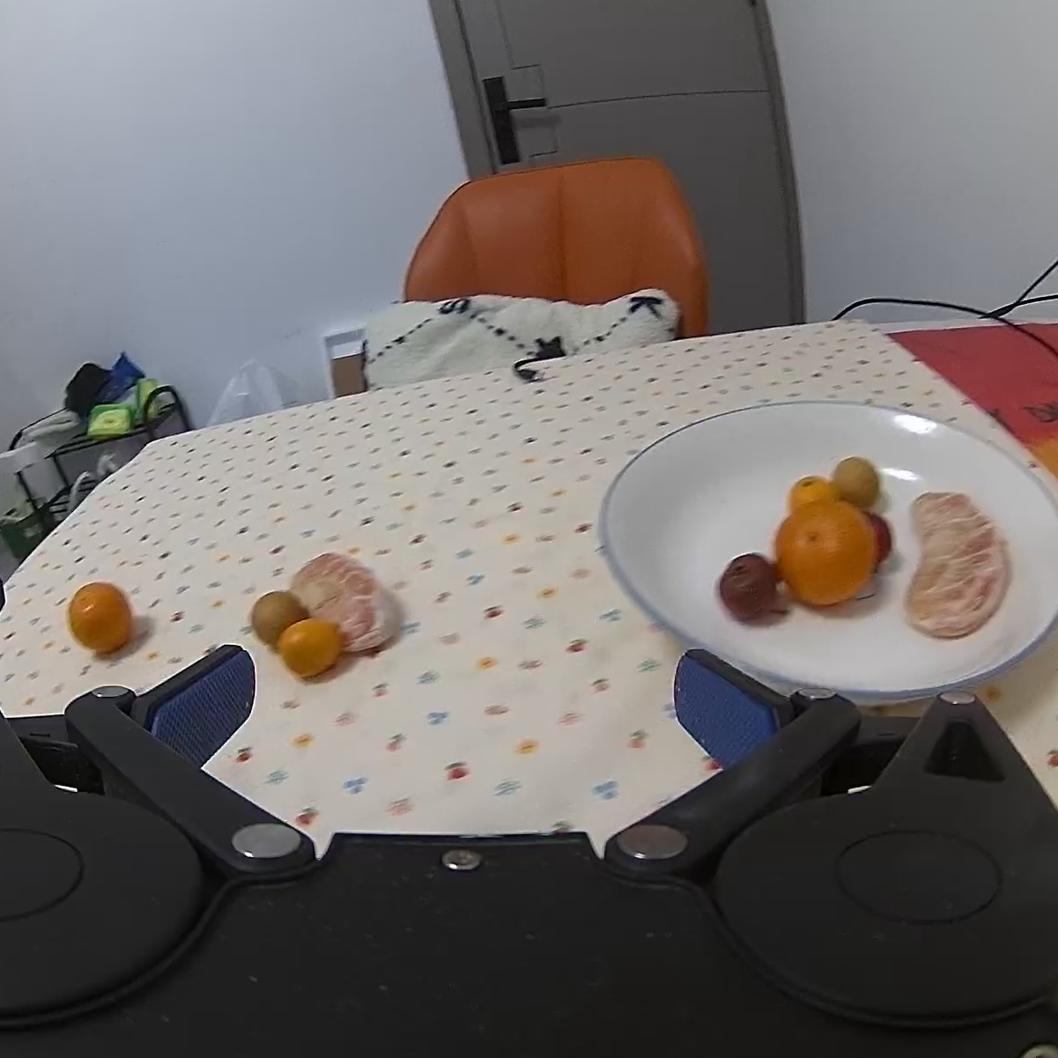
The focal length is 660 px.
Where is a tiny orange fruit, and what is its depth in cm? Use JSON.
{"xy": [311, 647], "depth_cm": 26.6}
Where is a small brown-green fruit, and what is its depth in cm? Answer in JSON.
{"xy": [280, 616], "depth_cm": 28.5}
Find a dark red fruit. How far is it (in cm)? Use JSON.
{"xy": [749, 588], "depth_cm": 22.7}
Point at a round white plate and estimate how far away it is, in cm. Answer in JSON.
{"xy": [690, 504], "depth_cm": 29.5}
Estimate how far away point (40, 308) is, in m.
1.767
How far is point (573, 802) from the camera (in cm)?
19.2
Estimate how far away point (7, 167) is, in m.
1.529
